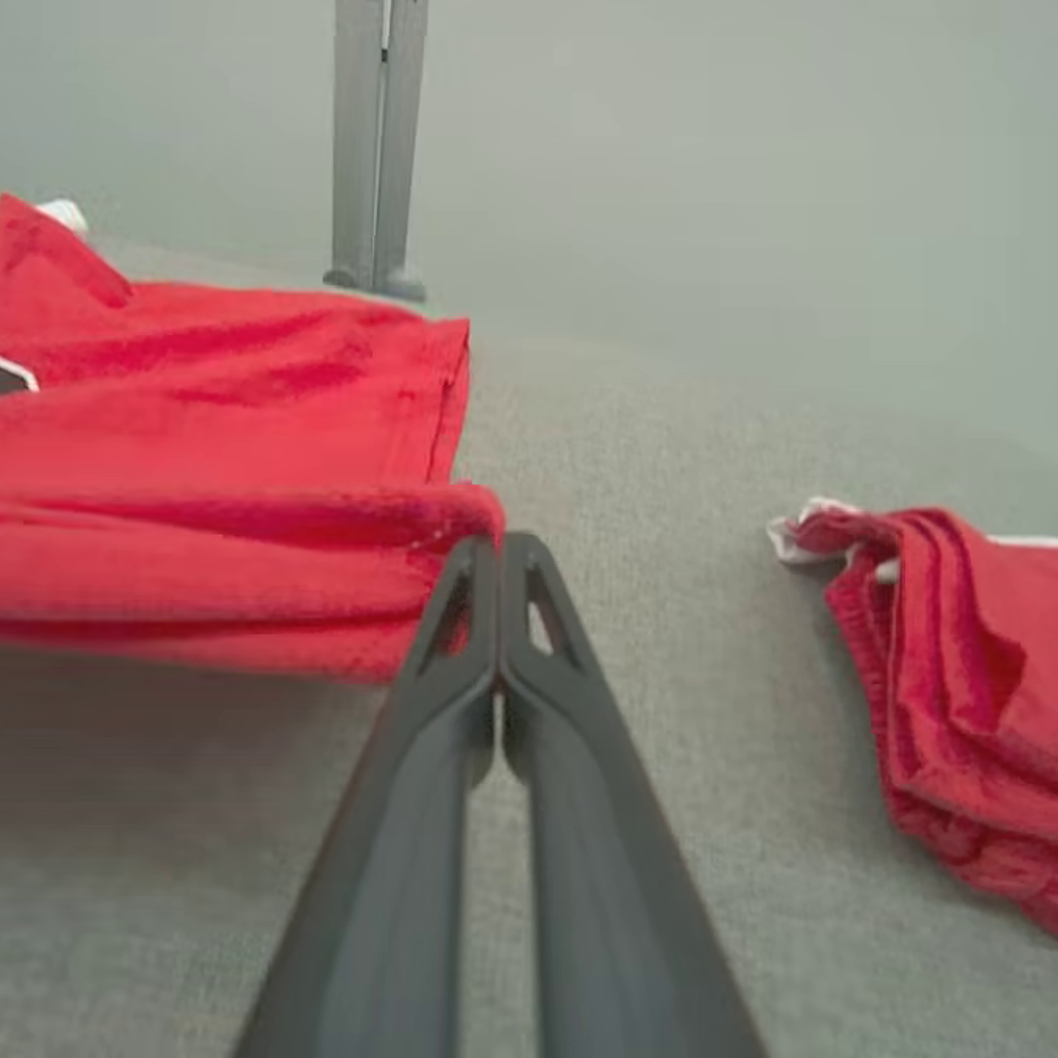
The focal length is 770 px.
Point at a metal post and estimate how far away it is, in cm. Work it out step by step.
Pixel: (376, 109)
Endpoints: (334, 117), (418, 119)
Apparent size = √((418 − 334)² + (119 − 117)²) = 84 px
Actual size ≈ 7.5 cm
Distance = focal length × actual size / apparent size = 770 × 7.5 / 84 = 68.8 cm
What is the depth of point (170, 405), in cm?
26.9
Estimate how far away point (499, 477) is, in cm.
30.1
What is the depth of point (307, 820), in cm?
18.7
